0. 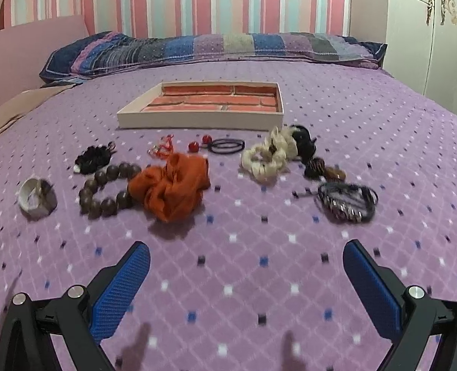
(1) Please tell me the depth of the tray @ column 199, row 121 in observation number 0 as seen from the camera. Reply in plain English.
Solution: Measured from the camera, the tray @ column 199, row 121 in observation number 0 is 419mm away.
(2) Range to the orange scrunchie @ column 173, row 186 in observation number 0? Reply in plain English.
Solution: The distance between the camera and the orange scrunchie @ column 173, row 186 in observation number 0 comes out to 199mm.
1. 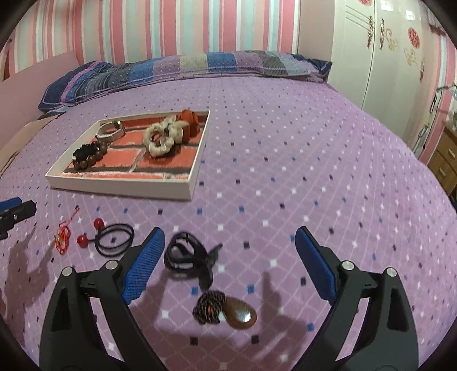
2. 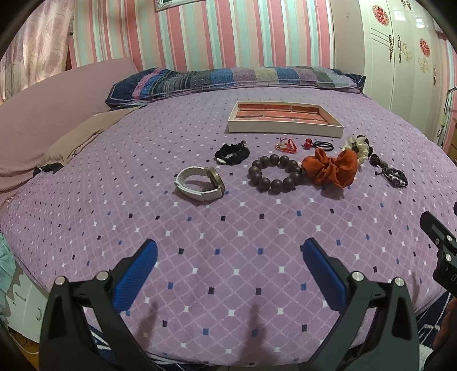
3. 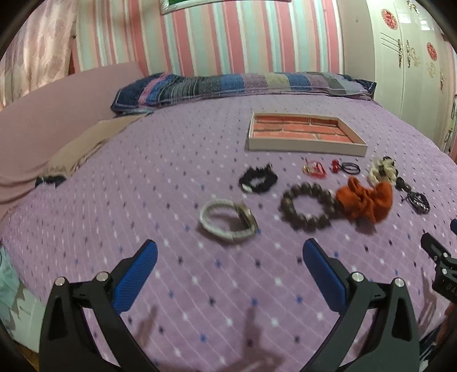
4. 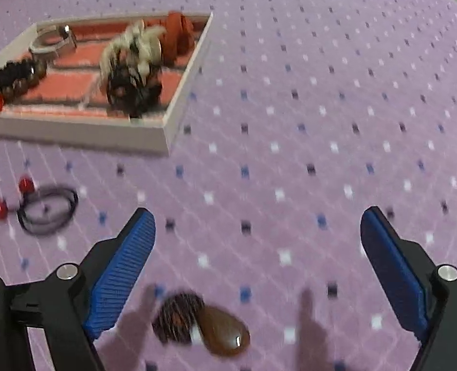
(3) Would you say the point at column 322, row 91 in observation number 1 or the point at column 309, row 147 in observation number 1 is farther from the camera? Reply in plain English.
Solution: For the point at column 322, row 91 in observation number 1 versus the point at column 309, row 147 in observation number 1, the deeper object is the point at column 322, row 91 in observation number 1.
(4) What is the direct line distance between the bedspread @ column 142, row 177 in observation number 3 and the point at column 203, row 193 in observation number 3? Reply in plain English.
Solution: Straight-line distance, the bedspread @ column 142, row 177 in observation number 3 to the point at column 203, row 193 in observation number 3: 182mm.
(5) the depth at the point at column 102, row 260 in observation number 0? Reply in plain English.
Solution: The photo places the point at column 102, row 260 in observation number 0 at a depth of 198mm.
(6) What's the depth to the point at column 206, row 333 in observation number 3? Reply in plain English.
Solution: The estimated depth of the point at column 206, row 333 in observation number 3 from the camera is 147mm.
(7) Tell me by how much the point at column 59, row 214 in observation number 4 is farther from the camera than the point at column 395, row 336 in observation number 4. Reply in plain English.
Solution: Measured from the camera, the point at column 59, row 214 in observation number 4 sits behind the point at column 395, row 336 in observation number 4 by 67mm.
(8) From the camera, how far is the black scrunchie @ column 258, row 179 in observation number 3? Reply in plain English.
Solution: Measured from the camera, the black scrunchie @ column 258, row 179 in observation number 3 is 340mm away.
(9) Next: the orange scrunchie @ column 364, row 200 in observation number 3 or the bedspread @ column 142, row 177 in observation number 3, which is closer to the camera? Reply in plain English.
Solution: For the orange scrunchie @ column 364, row 200 in observation number 3 versus the bedspread @ column 142, row 177 in observation number 3, closer to the camera is the orange scrunchie.
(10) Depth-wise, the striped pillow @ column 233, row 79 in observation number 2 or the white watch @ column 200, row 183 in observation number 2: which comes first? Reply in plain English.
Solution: Looking at the striped pillow @ column 233, row 79 in observation number 2 and the white watch @ column 200, row 183 in observation number 2, the camera sits closer to the white watch.
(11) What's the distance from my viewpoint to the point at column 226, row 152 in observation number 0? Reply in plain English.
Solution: The distance from the camera to the point at column 226, row 152 in observation number 0 is 340mm.
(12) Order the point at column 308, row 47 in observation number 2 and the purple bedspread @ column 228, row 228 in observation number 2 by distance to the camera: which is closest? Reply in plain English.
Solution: In the comparison between the point at column 308, row 47 in observation number 2 and the purple bedspread @ column 228, row 228 in observation number 2, the closer to the camera is the purple bedspread @ column 228, row 228 in observation number 2.
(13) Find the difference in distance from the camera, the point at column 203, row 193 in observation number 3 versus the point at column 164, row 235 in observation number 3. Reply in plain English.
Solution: Along the optical axis, the point at column 203, row 193 in observation number 3 is offset behind the point at column 164, row 235 in observation number 3 by 71mm.
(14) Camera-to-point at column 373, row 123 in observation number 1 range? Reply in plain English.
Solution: The camera sees the point at column 373, row 123 in observation number 1 at a depth of 486mm.
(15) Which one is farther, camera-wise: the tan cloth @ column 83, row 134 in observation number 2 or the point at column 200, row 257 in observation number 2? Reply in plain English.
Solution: Between the tan cloth @ column 83, row 134 in observation number 2 and the point at column 200, row 257 in observation number 2, the greater distance from the camera belongs to the tan cloth @ column 83, row 134 in observation number 2.
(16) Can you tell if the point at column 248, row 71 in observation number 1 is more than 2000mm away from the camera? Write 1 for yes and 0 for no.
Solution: 0
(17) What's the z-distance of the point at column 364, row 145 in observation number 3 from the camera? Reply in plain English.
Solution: The z-distance from the camera to the point at column 364, row 145 in observation number 3 is 356mm.
